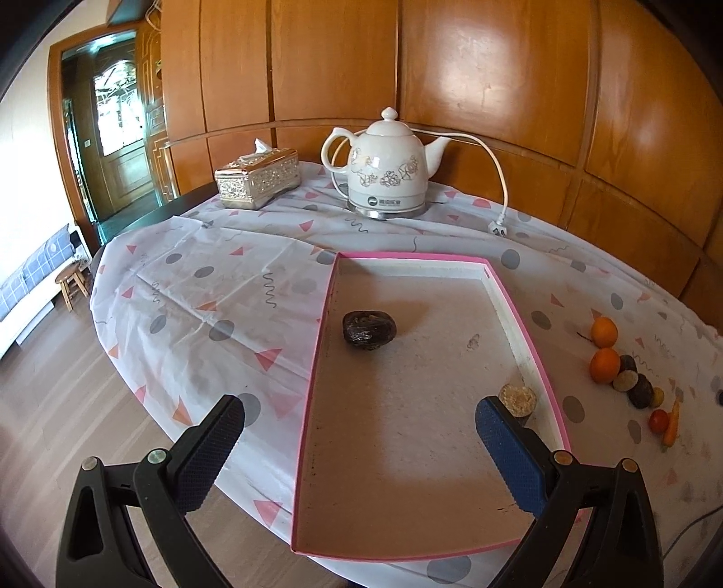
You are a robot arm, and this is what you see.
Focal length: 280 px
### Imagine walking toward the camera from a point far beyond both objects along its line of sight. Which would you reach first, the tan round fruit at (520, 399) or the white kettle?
the white kettle

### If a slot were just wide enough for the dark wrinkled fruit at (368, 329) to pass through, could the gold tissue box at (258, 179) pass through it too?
no

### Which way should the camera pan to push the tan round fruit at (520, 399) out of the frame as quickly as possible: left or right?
left

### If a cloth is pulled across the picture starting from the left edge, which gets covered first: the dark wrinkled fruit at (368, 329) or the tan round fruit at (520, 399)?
the dark wrinkled fruit

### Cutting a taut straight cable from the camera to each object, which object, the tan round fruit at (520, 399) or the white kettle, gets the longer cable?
the white kettle

